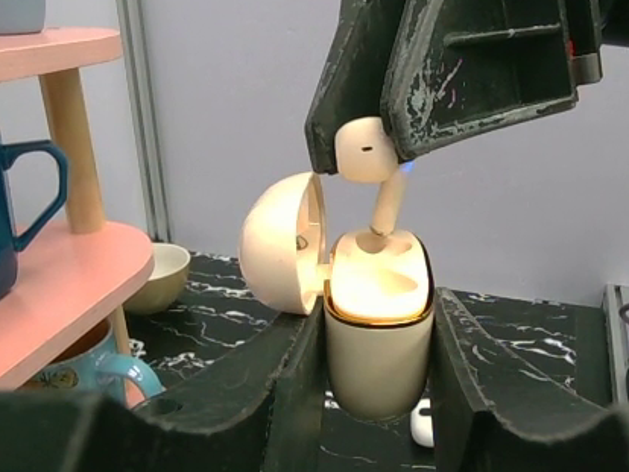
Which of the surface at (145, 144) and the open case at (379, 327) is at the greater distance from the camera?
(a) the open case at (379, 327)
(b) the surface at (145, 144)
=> (b) the surface at (145, 144)
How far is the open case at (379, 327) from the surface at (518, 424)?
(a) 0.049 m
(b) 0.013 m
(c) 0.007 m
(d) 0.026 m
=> (a) 0.049 m
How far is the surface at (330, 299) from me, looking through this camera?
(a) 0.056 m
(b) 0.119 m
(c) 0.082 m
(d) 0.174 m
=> (b) 0.119 m
